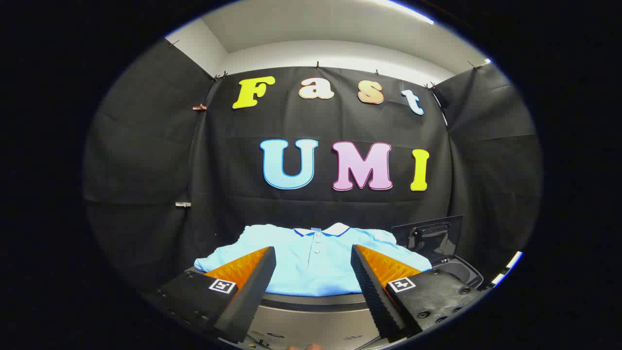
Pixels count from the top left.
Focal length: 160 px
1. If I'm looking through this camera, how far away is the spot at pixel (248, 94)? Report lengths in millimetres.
857 millimetres
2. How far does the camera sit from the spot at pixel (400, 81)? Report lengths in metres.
0.893 metres
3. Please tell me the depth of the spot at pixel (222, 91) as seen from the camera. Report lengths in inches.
33.7 inches
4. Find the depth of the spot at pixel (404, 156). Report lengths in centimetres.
87.4 centimetres
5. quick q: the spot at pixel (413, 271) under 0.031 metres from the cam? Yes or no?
No
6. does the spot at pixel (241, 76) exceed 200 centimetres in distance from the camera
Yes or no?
No
